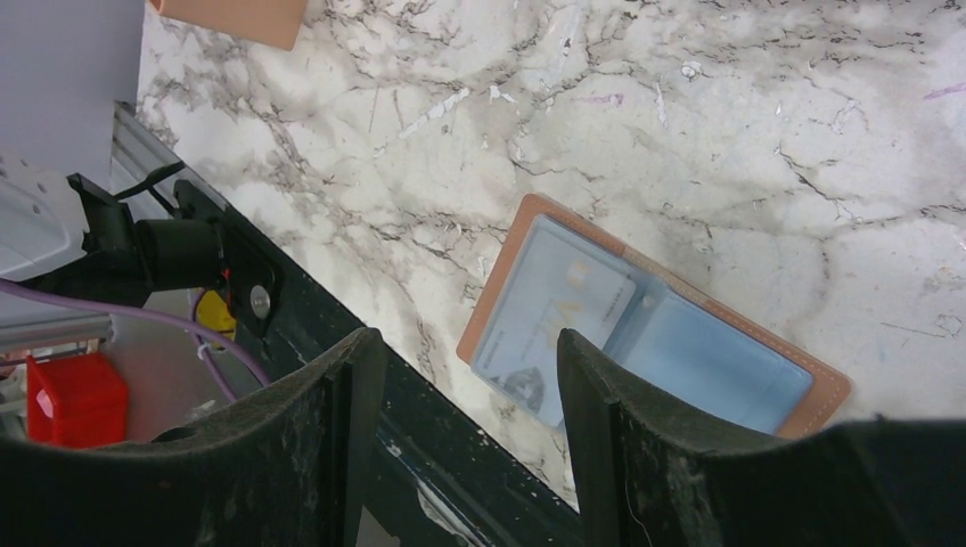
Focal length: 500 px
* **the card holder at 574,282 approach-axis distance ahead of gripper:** 0.07 metres
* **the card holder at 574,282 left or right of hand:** Right
